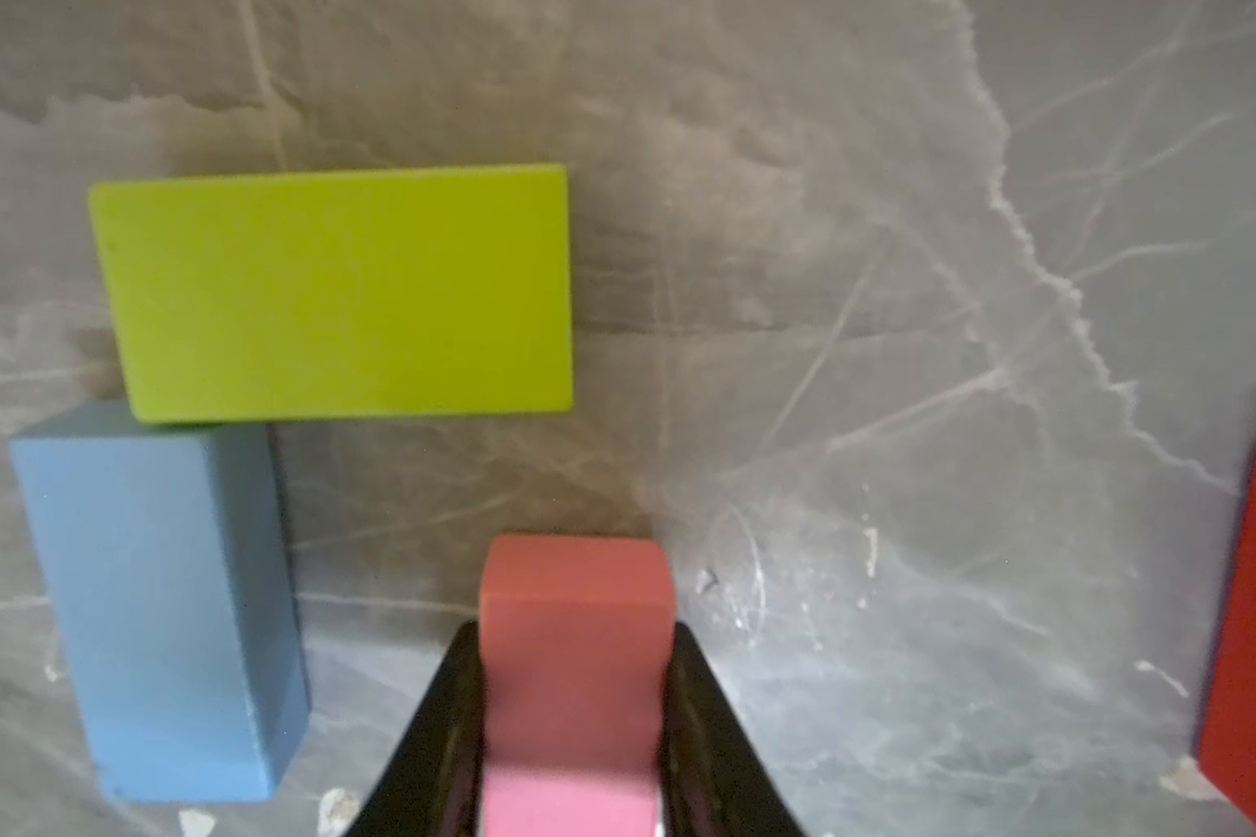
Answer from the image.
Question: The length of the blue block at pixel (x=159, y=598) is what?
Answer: about 0.062 metres

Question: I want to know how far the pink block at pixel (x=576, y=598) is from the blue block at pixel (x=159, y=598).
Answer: about 0.062 metres

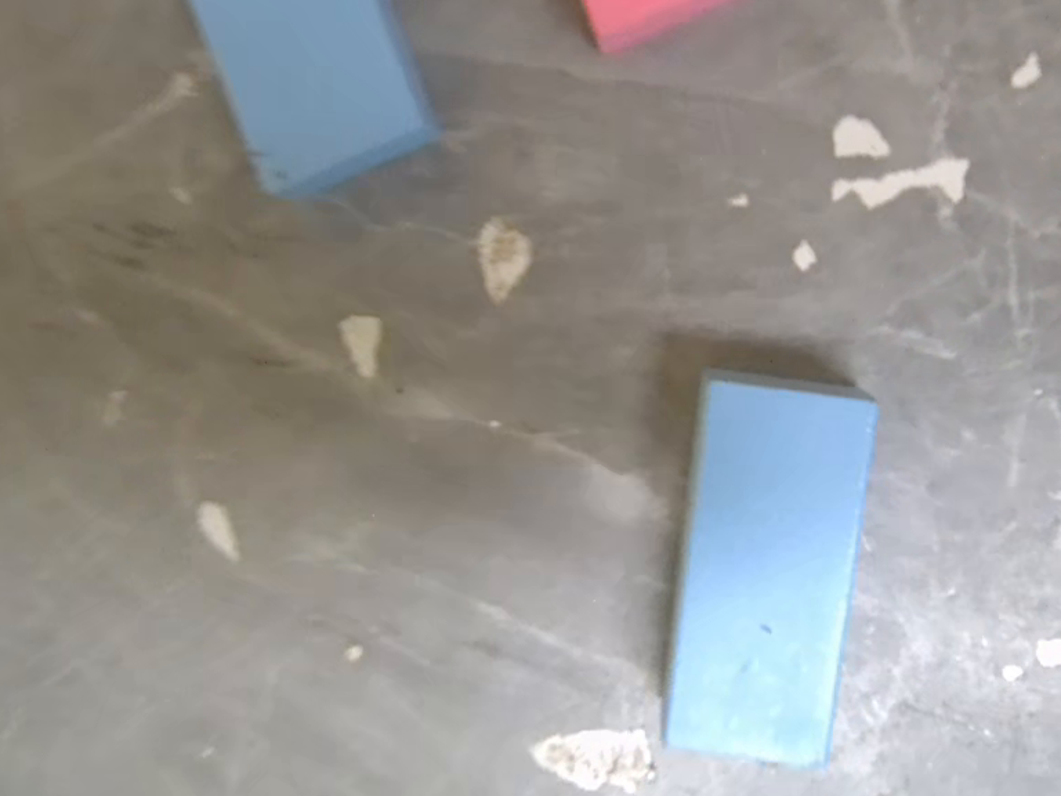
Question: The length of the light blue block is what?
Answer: about 0.062 metres

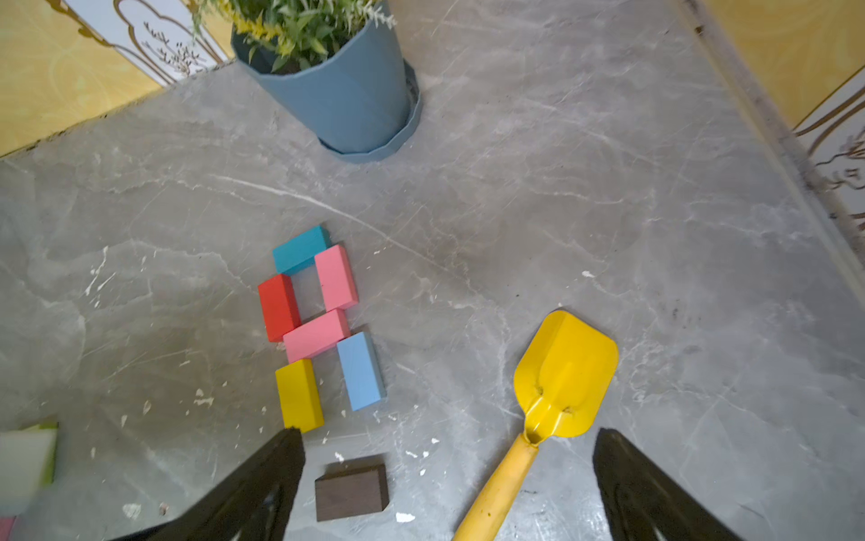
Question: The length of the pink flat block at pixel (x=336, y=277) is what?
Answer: about 0.063 metres

